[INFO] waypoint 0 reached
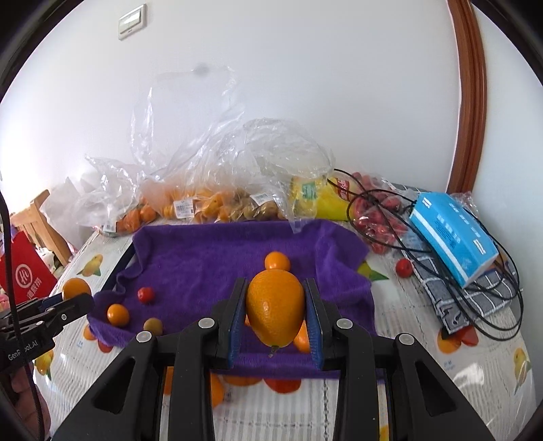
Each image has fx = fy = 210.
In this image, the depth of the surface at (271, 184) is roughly 276 mm.
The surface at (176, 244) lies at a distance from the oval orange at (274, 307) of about 293 mm.
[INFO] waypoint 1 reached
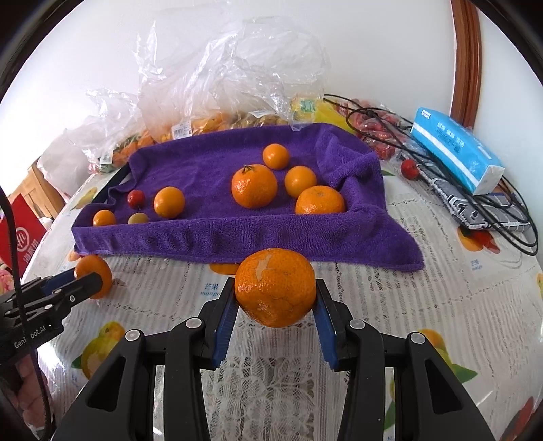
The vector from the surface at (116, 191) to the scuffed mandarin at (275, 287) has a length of 289 mm.
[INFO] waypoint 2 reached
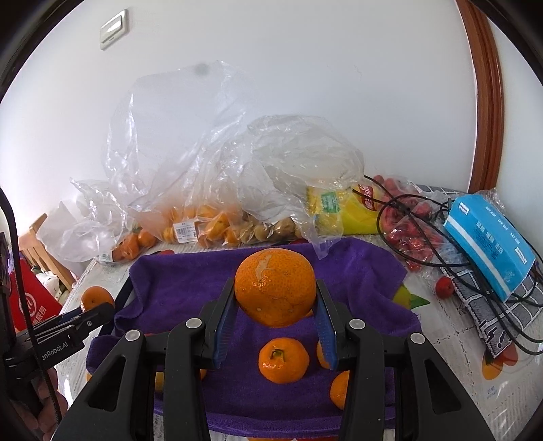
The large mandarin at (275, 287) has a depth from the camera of 96 mm.
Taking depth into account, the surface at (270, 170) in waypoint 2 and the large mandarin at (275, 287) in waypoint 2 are 169 mm apart.
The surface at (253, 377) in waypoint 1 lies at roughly 105 mm from the camera.
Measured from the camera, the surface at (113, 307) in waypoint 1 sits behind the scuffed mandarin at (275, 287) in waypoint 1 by 43 mm.
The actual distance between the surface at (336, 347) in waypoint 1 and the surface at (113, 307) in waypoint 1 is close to 188 mm.
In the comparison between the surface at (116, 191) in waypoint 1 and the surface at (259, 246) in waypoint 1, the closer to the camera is the surface at (259, 246) in waypoint 1.
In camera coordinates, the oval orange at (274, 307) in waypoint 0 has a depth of 94 mm.
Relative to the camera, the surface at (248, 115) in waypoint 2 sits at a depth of 326 mm.
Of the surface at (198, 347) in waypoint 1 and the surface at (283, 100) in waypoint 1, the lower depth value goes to the surface at (198, 347) in waypoint 1.
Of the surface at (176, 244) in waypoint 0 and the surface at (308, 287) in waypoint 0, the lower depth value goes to the surface at (308, 287) in waypoint 0.
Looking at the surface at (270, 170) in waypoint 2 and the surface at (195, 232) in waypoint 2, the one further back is the surface at (195, 232) in waypoint 2.
